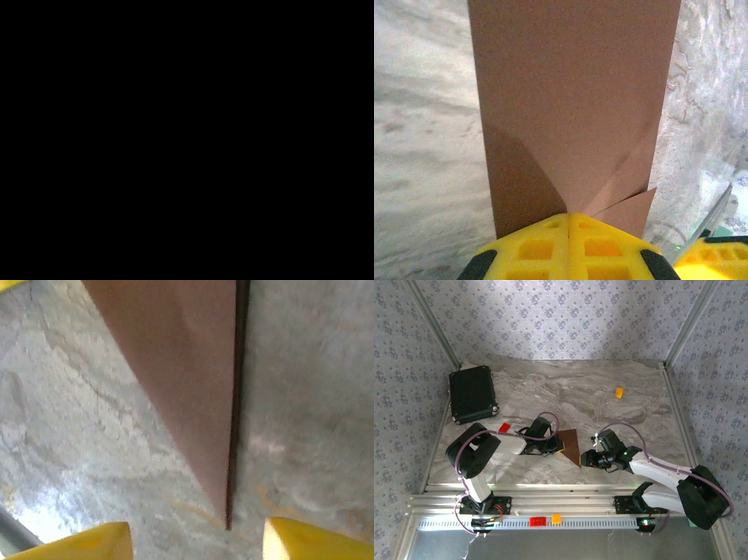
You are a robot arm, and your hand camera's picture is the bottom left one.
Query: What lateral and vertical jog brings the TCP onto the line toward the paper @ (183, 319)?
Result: 4 mm to the left, then 40 mm up
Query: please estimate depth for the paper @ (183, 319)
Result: 122 mm
